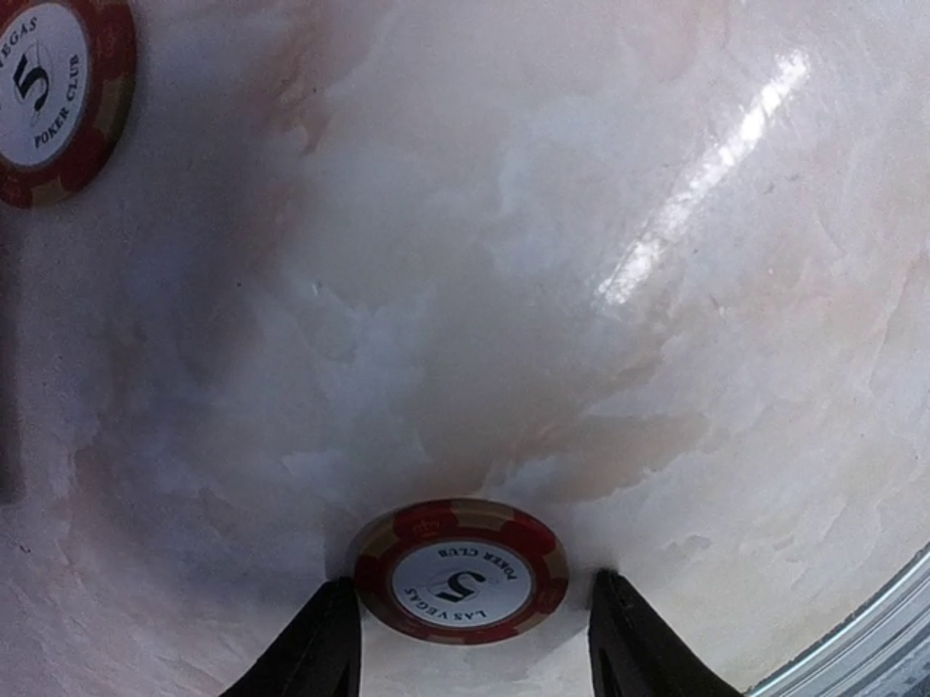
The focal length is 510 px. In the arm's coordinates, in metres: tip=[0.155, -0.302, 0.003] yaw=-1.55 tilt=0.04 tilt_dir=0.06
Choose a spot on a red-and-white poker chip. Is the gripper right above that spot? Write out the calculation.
Red-and-white poker chip: at (457, 569)
Where the gripper would land: (472, 603)
Offset right in the image: about -0.003 m
Offset up in the image: about 0.011 m
Image right, in the arm's axes = (cos(yaw), sin(yaw)) = (cos(-1.55), sin(-1.55)) = (0.021, -1.000)
Image up, in the arm's axes = (-sin(yaw), cos(yaw)) = (1.000, 0.021)
Move = offset right * image right + offset up * image up = -0.003 * (0.021, -1.000) + 0.011 * (1.000, 0.021) = (0.011, 0.003) m
New position = tip + move = (0.155, -0.302) + (0.011, 0.003) = (0.166, -0.299) m
Length of the move = sqrt(0.011^2 + 0.003^2) = 0.011 m
Lined up (within 0.02 m)? 0.011 < 0.02, so yes
